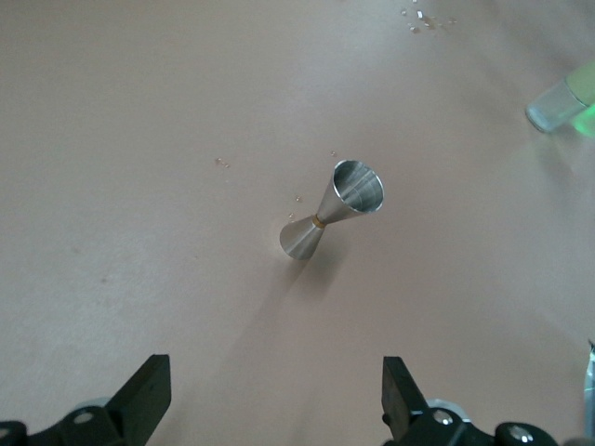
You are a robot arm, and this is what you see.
<question>If the end effector travels 30 centimetres straight along where it's pointed, does it stop short of the small silver jigger? True or false?</question>
<answer>false</answer>
<question>What left/right and up/down correction puts the small silver jigger dead ahead of the jaws?</question>
<answer>5.6 centimetres right; 7.7 centimetres up</answer>
